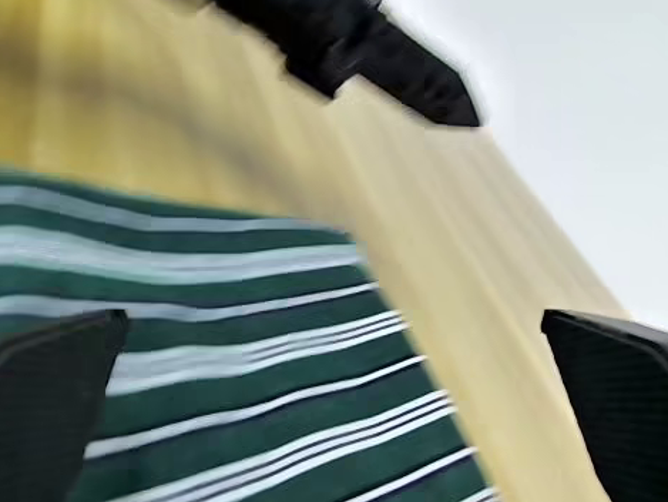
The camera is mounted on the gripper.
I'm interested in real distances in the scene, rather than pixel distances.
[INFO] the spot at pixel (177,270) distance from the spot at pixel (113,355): 10.7 cm
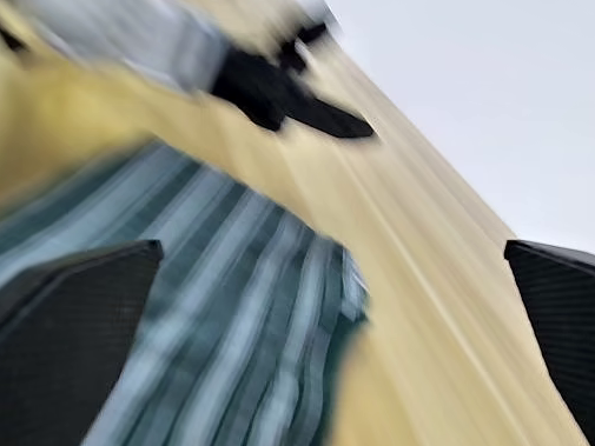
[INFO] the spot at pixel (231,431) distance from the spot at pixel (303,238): 19.4 cm
